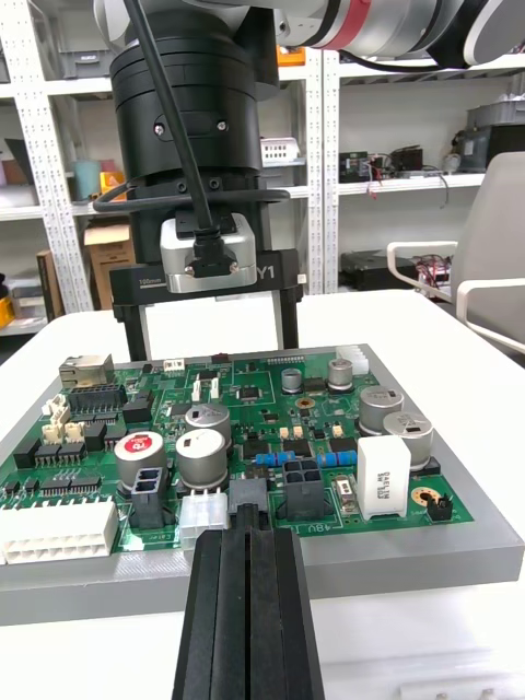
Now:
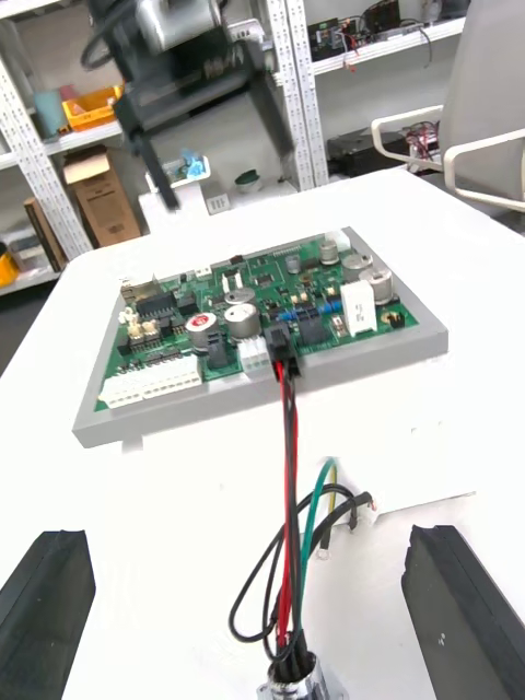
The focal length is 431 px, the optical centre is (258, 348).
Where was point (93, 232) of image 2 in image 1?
[98, 294]
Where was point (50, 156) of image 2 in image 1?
[76, 217]
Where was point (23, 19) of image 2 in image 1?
[85, 99]
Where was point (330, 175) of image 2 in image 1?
[339, 286]
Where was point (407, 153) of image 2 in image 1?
[416, 279]
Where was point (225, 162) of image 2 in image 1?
hidden
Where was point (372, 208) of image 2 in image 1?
[383, 324]
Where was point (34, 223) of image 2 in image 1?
[42, 275]
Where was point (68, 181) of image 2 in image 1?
[86, 242]
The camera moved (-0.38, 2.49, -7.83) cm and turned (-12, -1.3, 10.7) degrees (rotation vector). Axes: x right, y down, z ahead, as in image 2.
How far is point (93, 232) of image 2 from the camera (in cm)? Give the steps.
Match in image 1: (98, 294)
Lens distortion: small
With the camera's turn undone = (98, 294) rotated by (12, 1.3, -10.7) degrees = (86, 231)
Shift in x = 86 - 93 = -7 px, too small to triangulate
Depth by eye ≈ 236.2 cm
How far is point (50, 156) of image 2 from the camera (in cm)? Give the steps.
Match in image 1: (76, 217)
Lens distortion: small
With the camera's turn undone = (76, 217) rotated by (12, 1.3, -10.7) degrees = (42, 152)
Shift in x = 42 - 50 = -8 px, too small to triangulate
Depth by eye ≈ 214.9 cm
